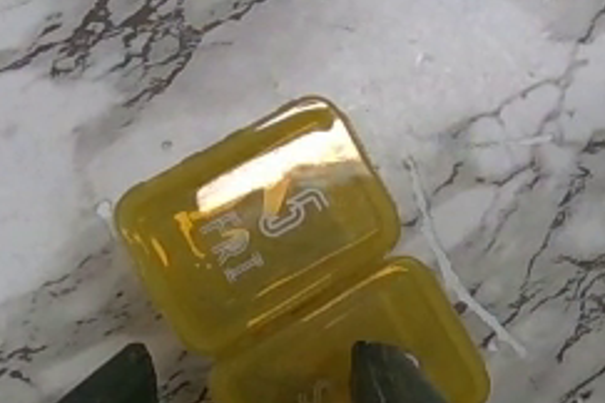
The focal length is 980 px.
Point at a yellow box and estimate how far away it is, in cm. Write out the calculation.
Position in the image: (267, 220)
Edge pixels: (145, 287), (371, 166)
Size in pixels = √((371 - 145)² + (287 - 166)²) = 256 px
Real size ≈ 4.0 cm
Distance from the camera = focal length × real size / size in pixels = 980 × 4.0 / 256 = 15.3 cm
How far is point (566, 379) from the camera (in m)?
0.19
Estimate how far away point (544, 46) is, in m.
0.19
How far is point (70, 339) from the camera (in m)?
0.17
